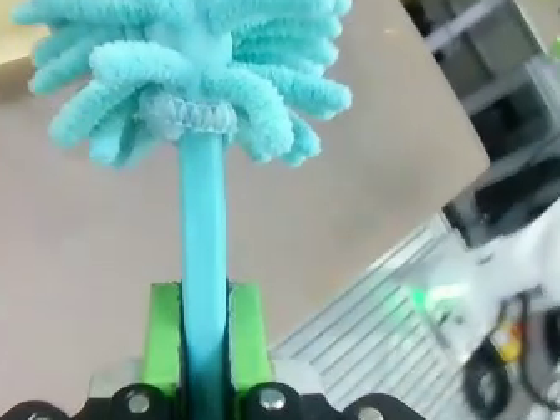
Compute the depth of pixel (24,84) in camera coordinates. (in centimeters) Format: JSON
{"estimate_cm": 73.5}
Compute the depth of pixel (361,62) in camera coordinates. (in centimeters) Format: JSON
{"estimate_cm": 113.6}
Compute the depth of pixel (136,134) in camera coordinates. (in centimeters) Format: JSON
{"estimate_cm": 12.1}
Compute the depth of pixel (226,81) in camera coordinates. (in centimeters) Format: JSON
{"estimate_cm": 11.4}
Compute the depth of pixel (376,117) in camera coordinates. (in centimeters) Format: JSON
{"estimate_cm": 111.3}
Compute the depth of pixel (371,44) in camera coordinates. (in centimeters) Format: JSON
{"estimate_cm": 117.1}
